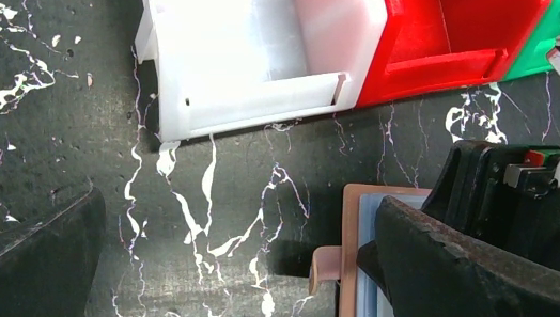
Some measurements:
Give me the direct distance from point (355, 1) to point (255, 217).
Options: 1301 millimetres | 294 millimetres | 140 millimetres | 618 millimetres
140 millimetres
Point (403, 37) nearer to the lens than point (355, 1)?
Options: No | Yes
No
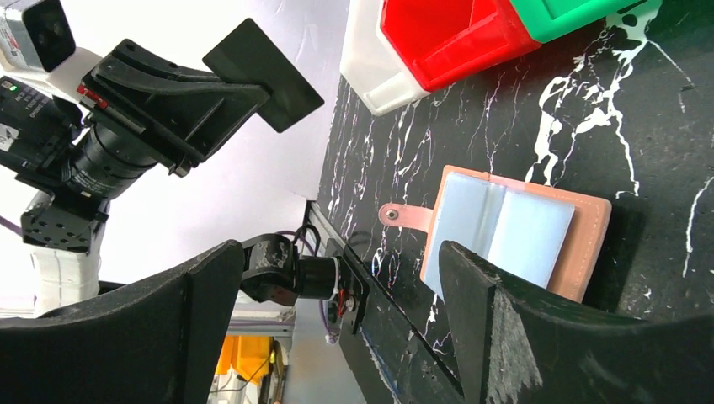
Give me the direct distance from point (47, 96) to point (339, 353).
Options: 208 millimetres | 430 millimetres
430 millimetres
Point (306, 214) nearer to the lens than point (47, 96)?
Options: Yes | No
No
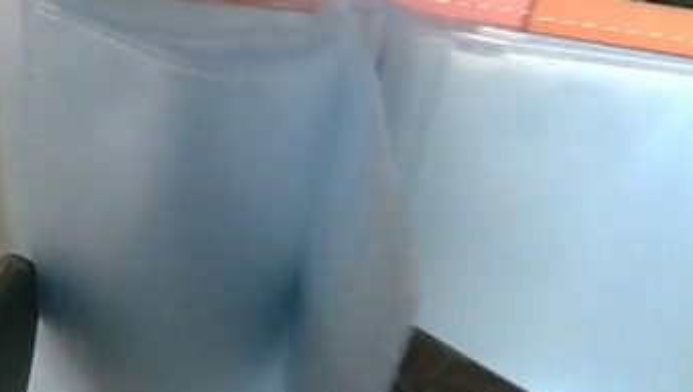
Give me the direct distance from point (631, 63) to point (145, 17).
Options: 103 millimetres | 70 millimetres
70 millimetres
